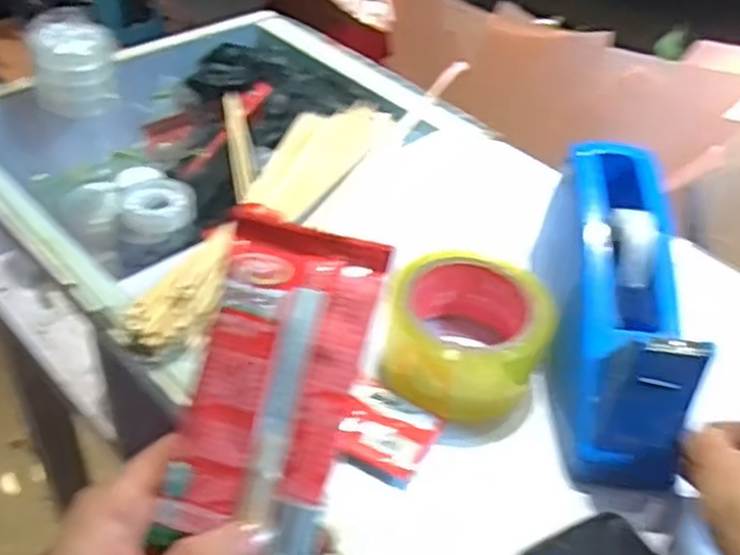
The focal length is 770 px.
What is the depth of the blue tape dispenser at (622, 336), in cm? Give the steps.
Edges: (602, 142), (645, 491)
True span ≈ 22.8 cm
Apparent span = √((645 - 602)² + (491 - 142)²) = 352 px
Distance = focal length · true span / apparent span = 770 · 22.8 / 352 = 49.9 cm
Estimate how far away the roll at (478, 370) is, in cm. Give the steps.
Edges: (385, 334), (553, 334)
True span ≈ 10.7 cm
Apparent span = 553 - 385 = 168 px
Distance = focal length · true span / apparent span = 770 · 10.7 / 168 = 49.0 cm
